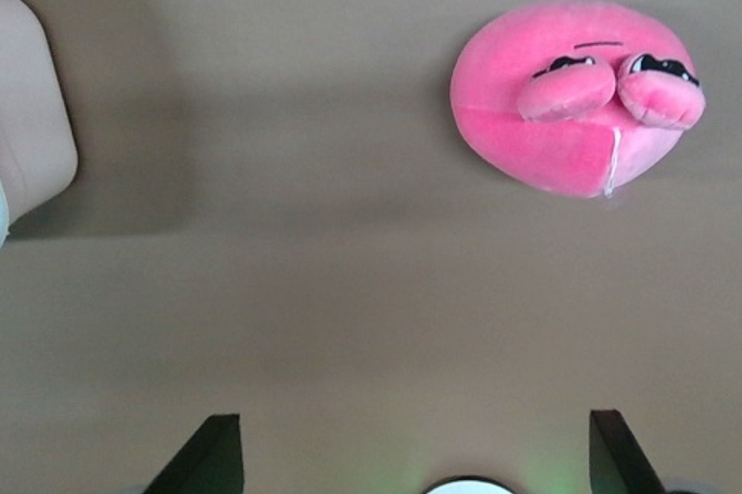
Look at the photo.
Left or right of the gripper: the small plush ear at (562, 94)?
right
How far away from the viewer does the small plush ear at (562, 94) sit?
roughly 34.8 cm
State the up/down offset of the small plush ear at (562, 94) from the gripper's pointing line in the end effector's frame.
up 10.4 cm
